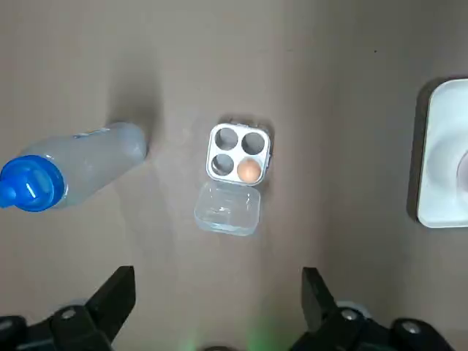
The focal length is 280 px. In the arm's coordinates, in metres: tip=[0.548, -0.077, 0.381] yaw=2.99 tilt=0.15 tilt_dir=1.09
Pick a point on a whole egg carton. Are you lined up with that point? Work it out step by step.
Whole egg carton: pixel (240, 151)
Where the gripper would land: (243, 155)
Error right in the image ≈ -0.006 m
Error up in the image ≈ 0.006 m
Image right, in the arm's axes = (cos(yaw), sin(yaw)) = (cos(2.99), sin(2.99)) = (-0.989, 0.151)
Image up, in the arm's axes = (-sin(yaw), cos(yaw)) = (-0.151, -0.989)
Move = error right × image right + error up × image up = -0.006 × (-0.989, 0.151) + 0.006 × (-0.151, -0.989) = (0.005, -0.007) m
Goal = tip + move = (0.548, -0.077) + (0.005, -0.007) = (0.553, -0.084) m
Distance to move = √(0.005² + (-0.007)²) = 0.009 m
Lined up (within 0.02 m)? 0.009 < 0.02, so yes
